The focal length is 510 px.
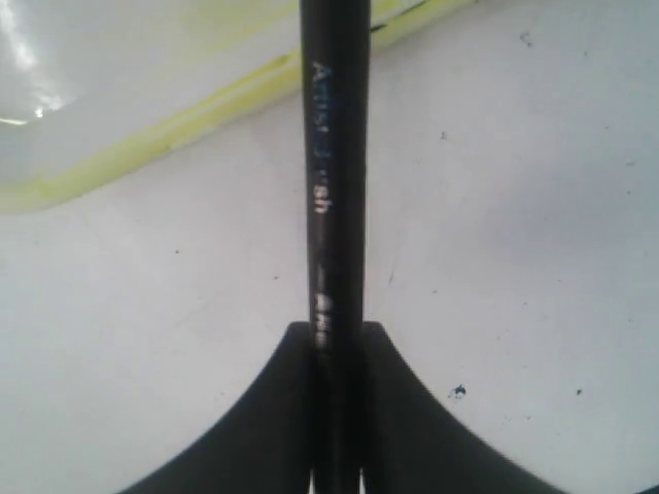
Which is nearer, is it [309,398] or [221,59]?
[309,398]

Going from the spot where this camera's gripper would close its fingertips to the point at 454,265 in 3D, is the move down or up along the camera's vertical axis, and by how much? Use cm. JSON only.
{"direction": "up", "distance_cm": 2.0}

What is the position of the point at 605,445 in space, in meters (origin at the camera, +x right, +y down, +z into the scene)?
(0.093, 0.074, 0.171)

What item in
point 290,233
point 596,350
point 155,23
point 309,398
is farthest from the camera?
point 596,350

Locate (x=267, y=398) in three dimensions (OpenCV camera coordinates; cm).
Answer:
(-1.0, 2.8, 8.2)

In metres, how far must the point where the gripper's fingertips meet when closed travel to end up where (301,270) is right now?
0.03

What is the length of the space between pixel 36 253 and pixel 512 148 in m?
0.13

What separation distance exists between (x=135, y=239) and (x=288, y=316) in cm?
4.7

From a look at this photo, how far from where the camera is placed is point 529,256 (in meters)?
0.14

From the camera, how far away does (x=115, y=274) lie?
0.449ft

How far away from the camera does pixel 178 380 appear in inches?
5.89

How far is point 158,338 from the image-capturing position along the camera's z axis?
0.14m

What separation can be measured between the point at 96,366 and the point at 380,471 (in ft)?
0.36

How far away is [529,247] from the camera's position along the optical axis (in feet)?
0.47

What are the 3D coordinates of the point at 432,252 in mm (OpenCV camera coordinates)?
(29, 8, 142)

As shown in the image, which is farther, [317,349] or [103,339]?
[103,339]

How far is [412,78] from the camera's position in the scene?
126mm

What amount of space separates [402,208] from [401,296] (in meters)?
0.03

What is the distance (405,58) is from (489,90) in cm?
2.3

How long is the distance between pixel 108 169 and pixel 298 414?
7.9 cm

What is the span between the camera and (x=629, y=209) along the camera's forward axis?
143 mm

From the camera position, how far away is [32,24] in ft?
0.37

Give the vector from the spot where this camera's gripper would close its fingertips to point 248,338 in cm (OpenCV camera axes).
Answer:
(-2.5, 0.1, 2.7)

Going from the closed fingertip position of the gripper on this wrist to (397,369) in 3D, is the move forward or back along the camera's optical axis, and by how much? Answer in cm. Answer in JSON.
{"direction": "back", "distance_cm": 2.7}

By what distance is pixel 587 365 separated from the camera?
0.524ft

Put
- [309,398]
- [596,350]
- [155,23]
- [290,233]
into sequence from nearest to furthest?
[309,398] → [155,23] → [290,233] → [596,350]

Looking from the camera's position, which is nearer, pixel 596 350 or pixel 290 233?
pixel 290 233
